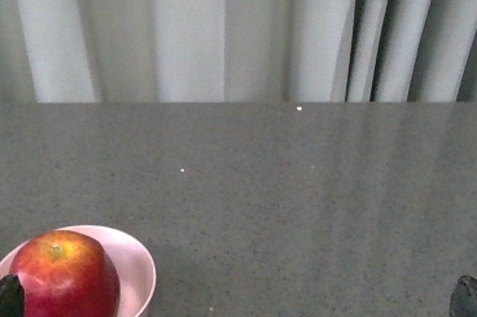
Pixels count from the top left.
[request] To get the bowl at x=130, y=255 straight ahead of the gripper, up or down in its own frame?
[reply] Down
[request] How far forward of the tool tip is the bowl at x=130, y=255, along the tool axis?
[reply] Around 240 millimeters
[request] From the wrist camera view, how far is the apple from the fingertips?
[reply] Around 256 millimeters
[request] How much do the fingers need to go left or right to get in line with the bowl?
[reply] 59 millimeters to the left
